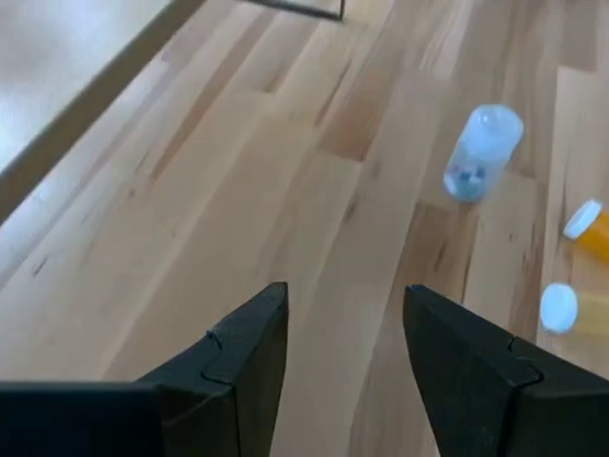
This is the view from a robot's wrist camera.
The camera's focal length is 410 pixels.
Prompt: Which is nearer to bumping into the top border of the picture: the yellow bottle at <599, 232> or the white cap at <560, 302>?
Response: the yellow bottle

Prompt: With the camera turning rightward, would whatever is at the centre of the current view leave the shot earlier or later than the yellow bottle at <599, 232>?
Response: earlier

